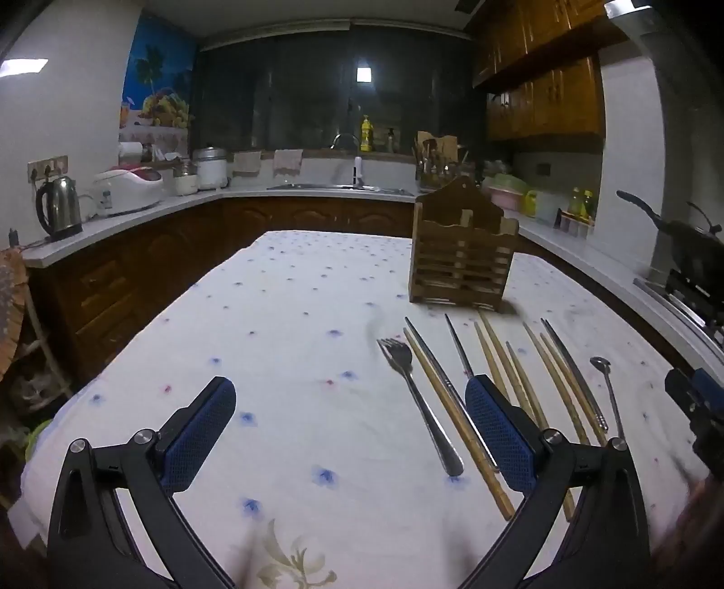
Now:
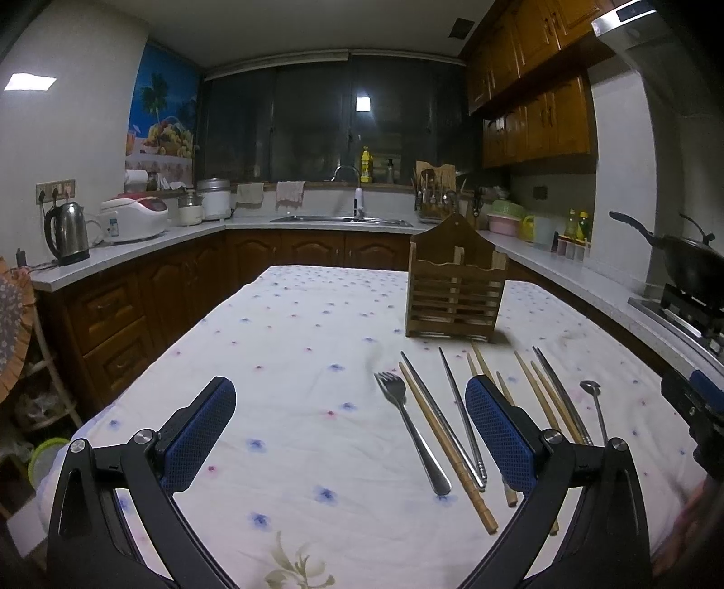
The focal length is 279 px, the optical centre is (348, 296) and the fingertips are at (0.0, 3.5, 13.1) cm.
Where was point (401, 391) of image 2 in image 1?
[407, 359]
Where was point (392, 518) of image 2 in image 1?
[399, 504]
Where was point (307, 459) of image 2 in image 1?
[304, 436]
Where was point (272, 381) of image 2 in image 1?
[266, 348]
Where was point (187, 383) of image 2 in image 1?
[177, 352]
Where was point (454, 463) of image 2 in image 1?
[466, 440]
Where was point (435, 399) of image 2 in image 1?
[443, 368]
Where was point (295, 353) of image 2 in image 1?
[291, 318]
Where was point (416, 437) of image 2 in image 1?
[424, 410]
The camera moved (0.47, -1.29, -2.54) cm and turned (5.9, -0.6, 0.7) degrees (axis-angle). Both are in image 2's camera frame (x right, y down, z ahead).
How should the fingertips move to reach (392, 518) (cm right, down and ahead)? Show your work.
Same point in image 1: (399, 504)
Lens distortion: too large to triangulate
Estimated depth ≈ 14.6 cm
Right of the camera ≈ 3.0 cm
Down from the camera ≈ 15.3 cm
Offset = (right, down, depth) − fingertips = (3.0, 15.3, 14.6) − (0.0, 3.5, 13.1) = (3.0, 11.8, 1.5) cm
Would closing now pinch that exact spot? no
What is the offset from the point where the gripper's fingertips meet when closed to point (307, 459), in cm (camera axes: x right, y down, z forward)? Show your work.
Same point in image 1: (304, 436)
Lens distortion: too large to triangulate
Estimated depth ≈ 19.8 cm
Right of the camera ≈ -3.4 cm
Down from the camera ≈ 13.3 cm
Offset = (right, down, depth) − fingertips = (-3.4, 13.3, 19.8) − (0.0, 3.5, 13.1) = (-3.4, 9.8, 6.7) cm
Would closing now pinch that exact spot? no
